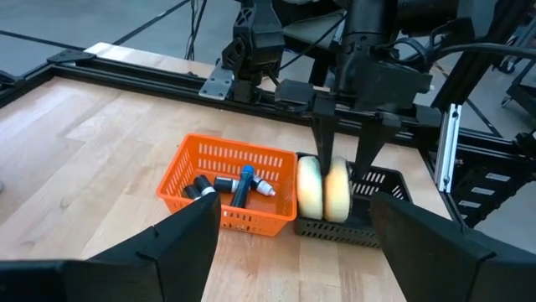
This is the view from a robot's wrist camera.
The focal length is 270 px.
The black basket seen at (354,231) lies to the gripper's right.
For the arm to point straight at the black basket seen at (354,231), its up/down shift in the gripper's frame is 13.3 cm down.
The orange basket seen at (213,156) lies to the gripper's left.
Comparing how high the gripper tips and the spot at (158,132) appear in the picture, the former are lower.
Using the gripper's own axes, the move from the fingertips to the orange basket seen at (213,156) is 9.1 cm left, 7.8 cm down and 25.8 cm forward.
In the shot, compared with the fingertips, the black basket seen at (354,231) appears lower.
